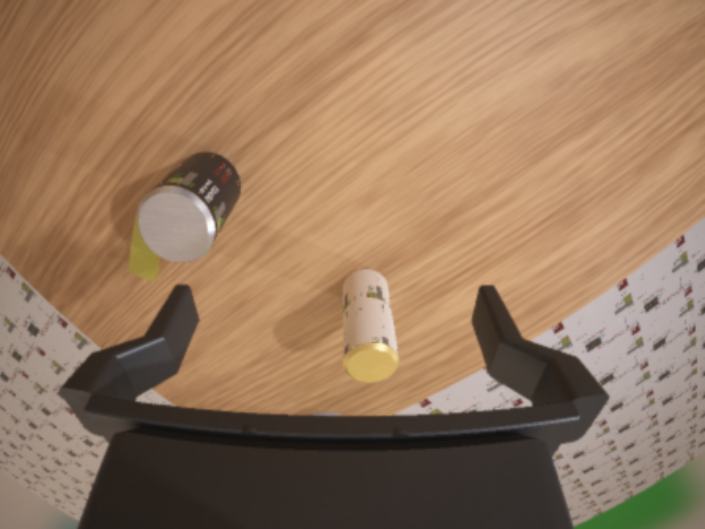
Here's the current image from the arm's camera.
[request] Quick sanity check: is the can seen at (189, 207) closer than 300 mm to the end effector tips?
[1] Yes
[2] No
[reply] 1
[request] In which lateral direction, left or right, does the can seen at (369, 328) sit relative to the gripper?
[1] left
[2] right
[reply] 2
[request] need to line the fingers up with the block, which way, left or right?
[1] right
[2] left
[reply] 2
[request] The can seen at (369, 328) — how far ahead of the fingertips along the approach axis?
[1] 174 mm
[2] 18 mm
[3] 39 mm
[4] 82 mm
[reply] 1
